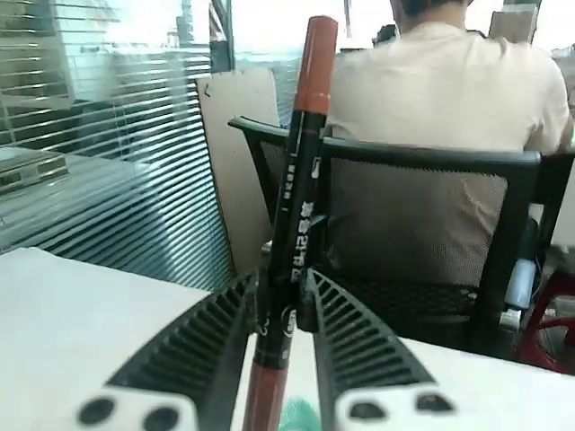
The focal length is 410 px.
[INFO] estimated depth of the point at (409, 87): 717 mm
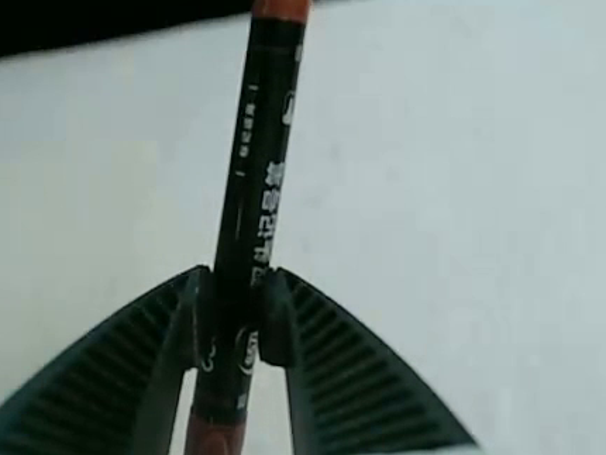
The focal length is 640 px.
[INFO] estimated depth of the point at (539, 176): 329 mm
